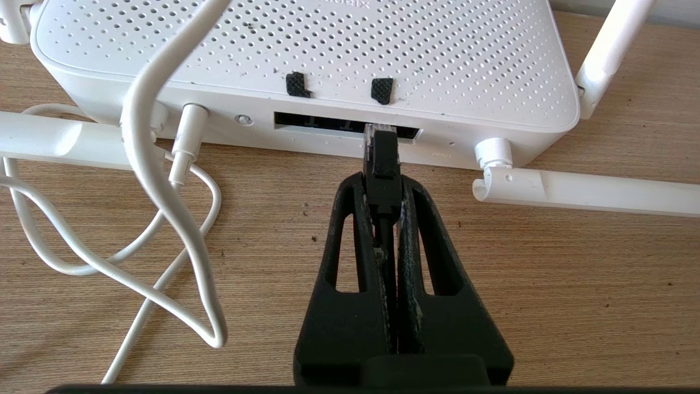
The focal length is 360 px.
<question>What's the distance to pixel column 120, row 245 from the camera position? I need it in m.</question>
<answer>0.125 meters</answer>
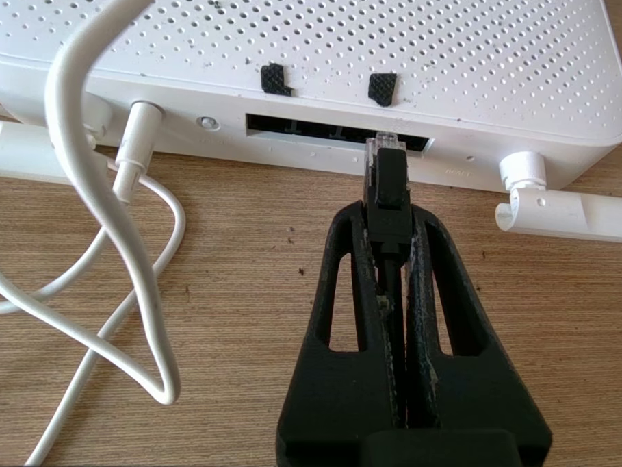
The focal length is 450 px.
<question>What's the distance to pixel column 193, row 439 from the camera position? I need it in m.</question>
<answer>0.116 meters</answer>
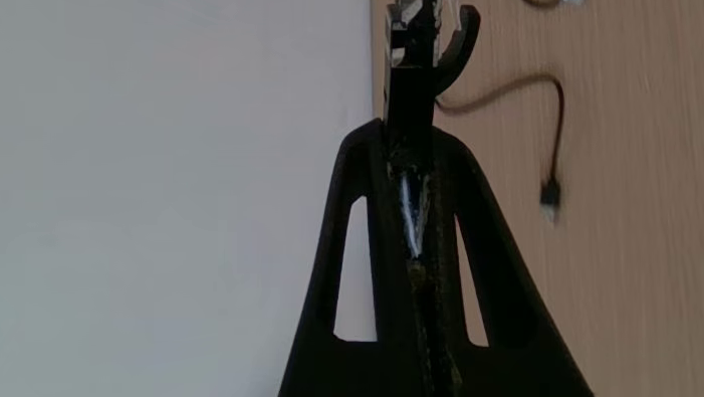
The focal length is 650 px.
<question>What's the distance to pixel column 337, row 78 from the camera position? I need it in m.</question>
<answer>0.582 meters</answer>
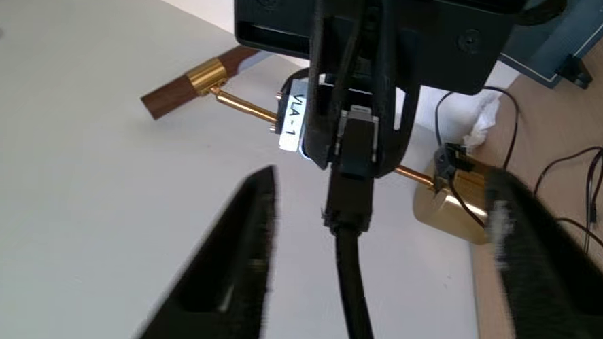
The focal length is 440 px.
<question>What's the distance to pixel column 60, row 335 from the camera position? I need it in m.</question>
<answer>0.387 meters</answer>
